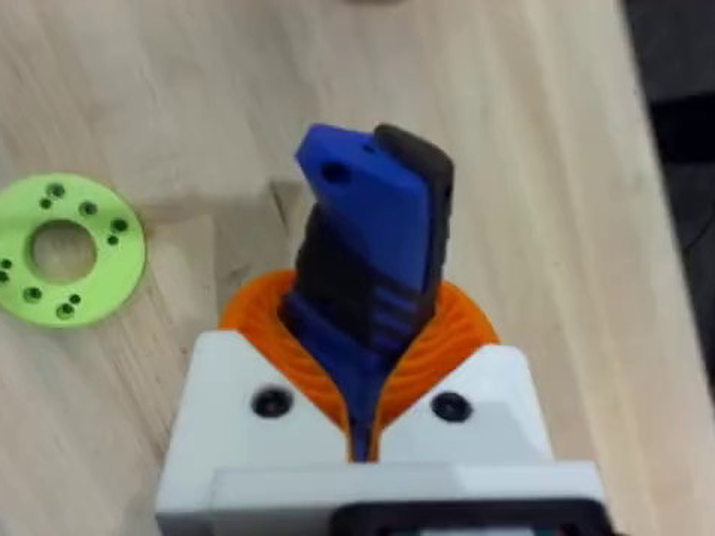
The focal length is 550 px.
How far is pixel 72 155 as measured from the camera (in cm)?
34.2

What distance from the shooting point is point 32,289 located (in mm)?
327

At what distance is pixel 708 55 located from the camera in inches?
71.77

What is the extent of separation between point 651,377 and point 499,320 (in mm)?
211

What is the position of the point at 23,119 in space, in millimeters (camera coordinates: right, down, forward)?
(-206, -92, 329)

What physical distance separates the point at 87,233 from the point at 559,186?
386 mm

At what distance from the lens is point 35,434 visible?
357mm

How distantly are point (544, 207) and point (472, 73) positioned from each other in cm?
13.5

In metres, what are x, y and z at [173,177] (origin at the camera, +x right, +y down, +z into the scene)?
(-0.125, -0.061, 0.366)

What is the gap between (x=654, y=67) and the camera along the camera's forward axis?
1752 mm

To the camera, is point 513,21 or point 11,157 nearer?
point 11,157

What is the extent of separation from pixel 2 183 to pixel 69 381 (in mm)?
134

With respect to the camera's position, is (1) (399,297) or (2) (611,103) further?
(2) (611,103)

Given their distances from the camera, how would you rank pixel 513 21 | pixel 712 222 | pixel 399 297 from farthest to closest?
pixel 712 222, pixel 513 21, pixel 399 297

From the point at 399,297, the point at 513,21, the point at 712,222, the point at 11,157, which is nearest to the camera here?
the point at 399,297

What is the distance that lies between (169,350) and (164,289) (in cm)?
4.4

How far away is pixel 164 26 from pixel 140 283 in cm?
17.2

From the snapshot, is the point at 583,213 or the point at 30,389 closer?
the point at 30,389

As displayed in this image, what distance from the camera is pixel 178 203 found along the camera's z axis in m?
0.369

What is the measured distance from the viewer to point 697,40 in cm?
180.0

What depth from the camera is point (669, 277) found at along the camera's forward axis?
568 mm

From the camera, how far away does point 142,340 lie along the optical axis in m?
0.373

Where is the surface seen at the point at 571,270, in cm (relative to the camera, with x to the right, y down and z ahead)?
(19.7, 0.2, 51.0)
